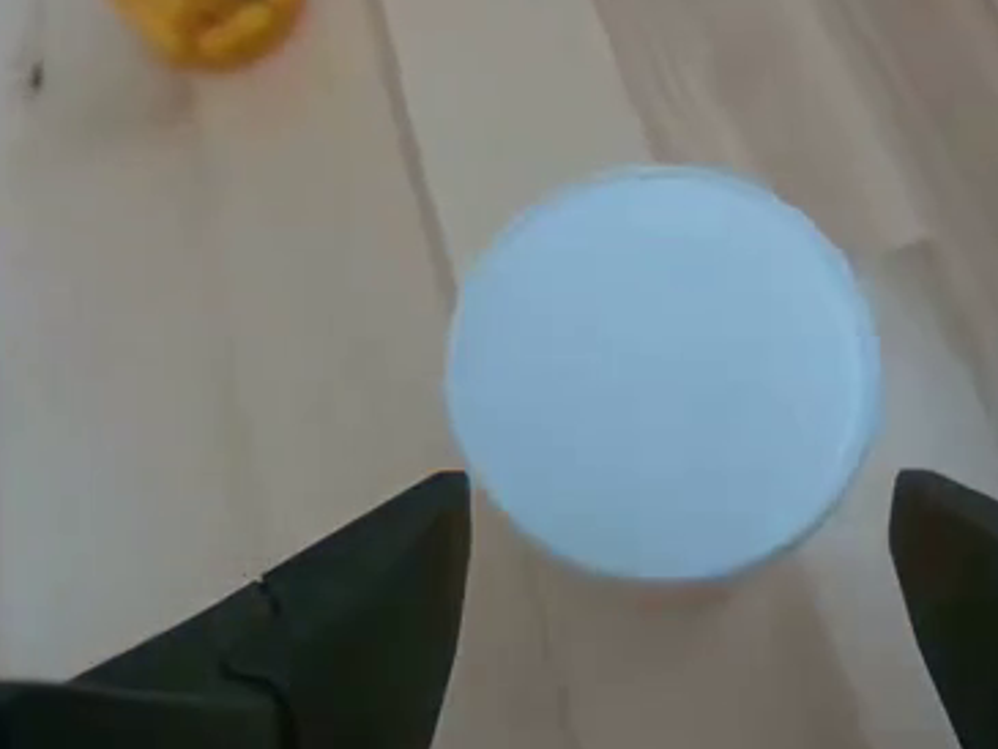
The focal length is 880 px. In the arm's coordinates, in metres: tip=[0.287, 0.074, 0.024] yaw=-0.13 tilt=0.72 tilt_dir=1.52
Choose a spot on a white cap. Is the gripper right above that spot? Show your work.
White cap: at (665, 375)
Where the gripper would land: (684, 501)
Gap right in the picture ≈ -0.002 m
Gap up in the picture ≈ 0.008 m
Picture right, in the arm's axes = (cos(yaw), sin(yaw)) = (cos(-0.13), sin(-0.13)) = (0.992, -0.130)
Picture up, in the arm's axes = (-sin(yaw), cos(yaw)) = (0.130, 0.992)
Move = gap right × picture right + gap up × picture up = -0.002 × (0.992, -0.130) + 0.008 × (0.130, 0.992) = (-0.001, 0.008) m
New position = tip + move = (0.287, 0.074) + (-0.001, 0.008) = (0.286, 0.082) m
Distance to move = √((-0.001)² + 0.008²) = 0.008 m
Lined up (within 0.02 m)? 0.008 < 0.02, so yes
